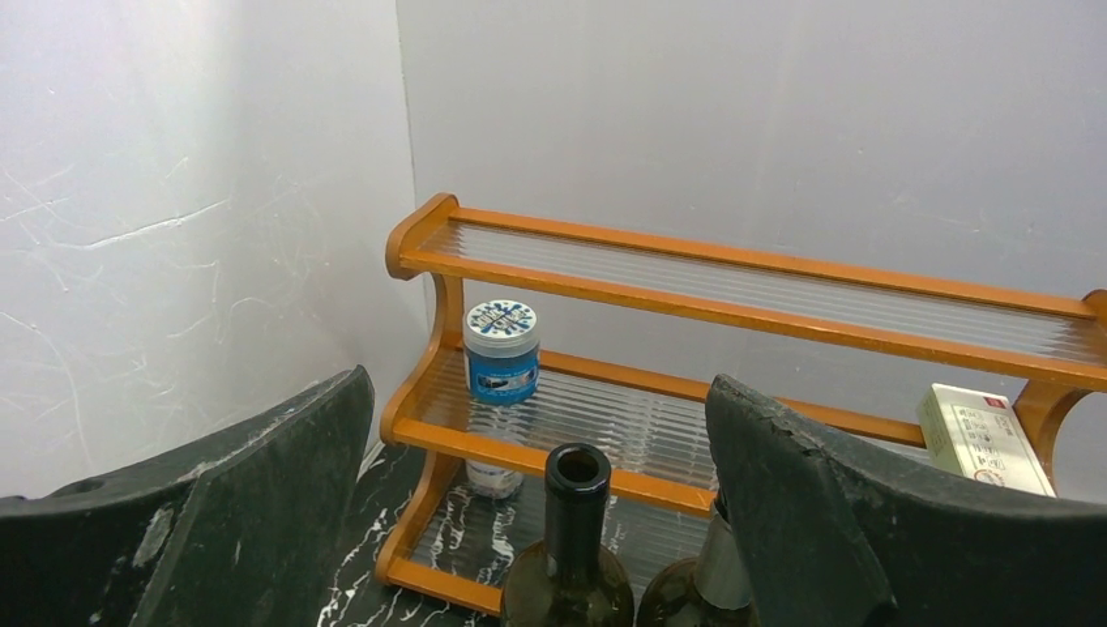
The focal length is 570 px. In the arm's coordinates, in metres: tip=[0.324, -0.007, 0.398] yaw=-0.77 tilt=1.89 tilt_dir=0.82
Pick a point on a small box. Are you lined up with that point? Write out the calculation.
Small box: pixel (978, 444)
Going straight down, the gripper lands at: (526, 558)
Error right in the image: about 0.325 m
Error up in the image: about 0.179 m
Image right, in the arm's axes = (cos(yaw), sin(yaw)) = (cos(-0.77), sin(-0.77)) = (0.718, -0.696)
Image up, in the arm's axes = (-sin(yaw), cos(yaw)) = (0.696, 0.718)
Move = error right * image right + error up * image up = 0.325 * (0.718, -0.696) + 0.179 * (0.696, 0.718) = (0.358, -0.098) m
New position = tip + move = (0.324, -0.007) + (0.358, -0.098) = (0.682, -0.105) m
Distance to move = sqrt(0.358^2 + (-0.098)^2) = 0.371 m
Lined up (within 0.02 m)? 0.371 >= 0.02, so no
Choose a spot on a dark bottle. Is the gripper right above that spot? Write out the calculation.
Dark bottle: pixel (567, 588)
Going straight down, the gripper lands at: (526, 558)
Error right in the image: about 0.021 m
Error up in the image: about 0.048 m (measured parallel to the ground, though from here the point appears below the landing spot)
Image right, in the arm's axes = (cos(yaw), sin(yaw)) = (cos(-0.77), sin(-0.77)) = (0.718, -0.696)
Image up, in the arm's axes = (-sin(yaw), cos(yaw)) = (0.696, 0.718)
Move = error right * image right + error up * image up = 0.021 * (0.718, -0.696) + 0.048 * (0.696, 0.718) = (0.048, 0.020) m
New position = tip + move = (0.324, -0.007) + (0.048, 0.020) = (0.372, 0.013) m
Distance to move = sqrt(0.048^2 + 0.020^2) = 0.052 m
Lined up (within 0.02 m)? 0.052 >= 0.02, so no
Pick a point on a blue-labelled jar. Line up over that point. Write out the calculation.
Blue-labelled jar: pixel (501, 320)
Going straight down, the gripper lands at: (526, 558)
Error right in the image: about -0.026 m
Error up in the image: about 0.277 m
Image right, in the arm's axes = (cos(yaw), sin(yaw)) = (cos(-0.77), sin(-0.77)) = (0.718, -0.696)
Image up, in the arm's axes = (-sin(yaw), cos(yaw)) = (0.696, 0.718)
Move = error right * image right + error up * image up = -0.026 * (0.718, -0.696) + 0.277 * (0.696, 0.718) = (0.174, 0.217) m
New position = tip + move = (0.324, -0.007) + (0.174, 0.217) = (0.498, 0.210) m
Distance to move = sqrt(0.174^2 + 0.217^2) = 0.278 m
Lined up before moving (within 0.02 m)? 0.278 >= 0.02, so no
